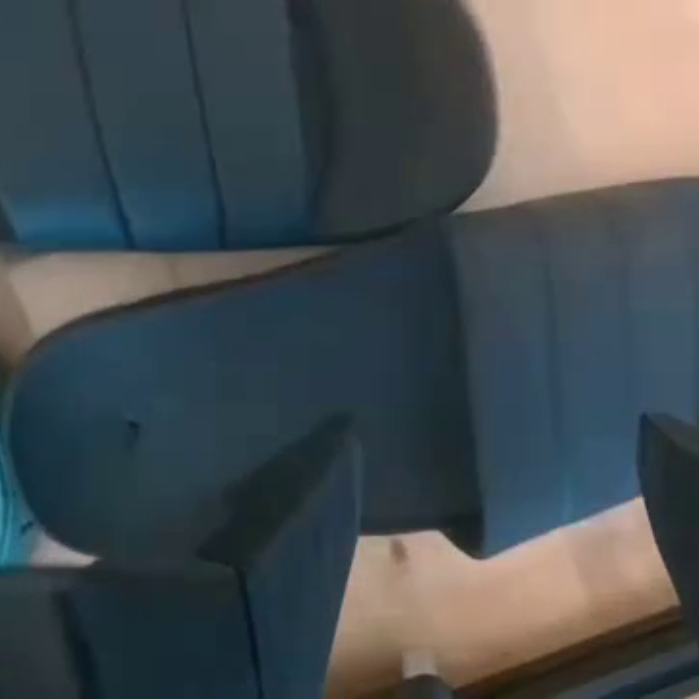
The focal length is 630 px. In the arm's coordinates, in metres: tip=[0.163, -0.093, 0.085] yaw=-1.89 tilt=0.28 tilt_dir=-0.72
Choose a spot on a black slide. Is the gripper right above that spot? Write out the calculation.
Black slide: pixel (453, 369)
Spot straight below the gripper: (443, 388)
Offset right in the picture ≈ 0.003 m
Offset up in the picture ≈ 0.005 m
Picture right, in the arm's axes = (cos(yaw), sin(yaw)) = (cos(-1.89), sin(-1.89)) = (-0.314, -0.949)
Picture up, in the arm's axes = (-sin(yaw), cos(yaw)) = (0.949, -0.314)
Move = offset right · picture right + offset up · picture up = 0.003 · (-0.314, -0.949) + 0.005 · (0.949, -0.314) = (0.004, -0.004) m
New position = tip + move = (0.163, -0.093) + (0.004, -0.004) = (0.167, -0.097) m
Length of the move = √(0.004² + (-0.004)²) = 0.006 m
Lined up (within 0.02 m)? 0.006 < 0.02, so yes
